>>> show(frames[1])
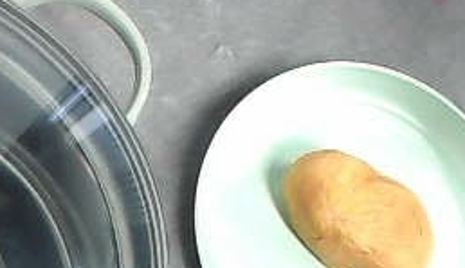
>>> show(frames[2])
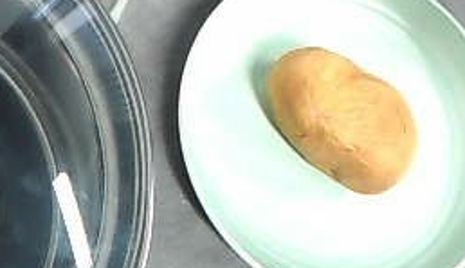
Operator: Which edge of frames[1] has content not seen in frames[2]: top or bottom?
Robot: top
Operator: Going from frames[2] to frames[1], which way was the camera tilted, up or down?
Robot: up
